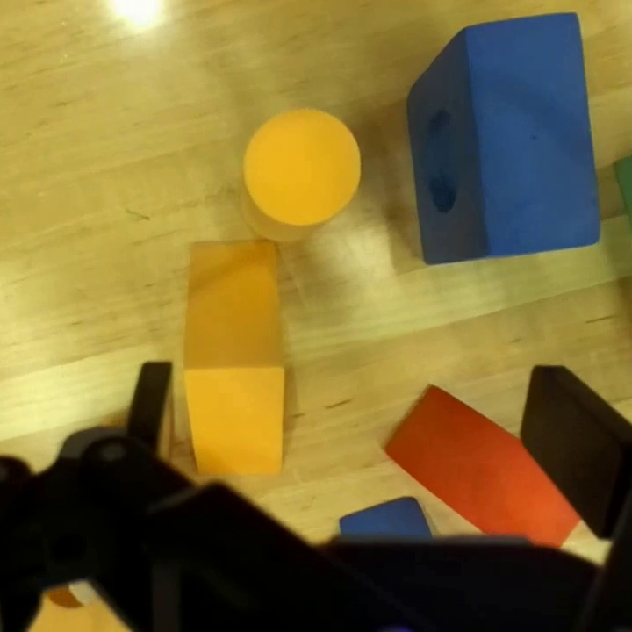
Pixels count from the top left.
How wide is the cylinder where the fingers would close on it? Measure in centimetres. 3.8
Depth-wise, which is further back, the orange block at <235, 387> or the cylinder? orange block
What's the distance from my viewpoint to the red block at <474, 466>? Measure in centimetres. 24.7
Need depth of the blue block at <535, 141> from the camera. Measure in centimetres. 20.5
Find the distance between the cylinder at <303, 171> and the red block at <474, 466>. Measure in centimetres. 13.1
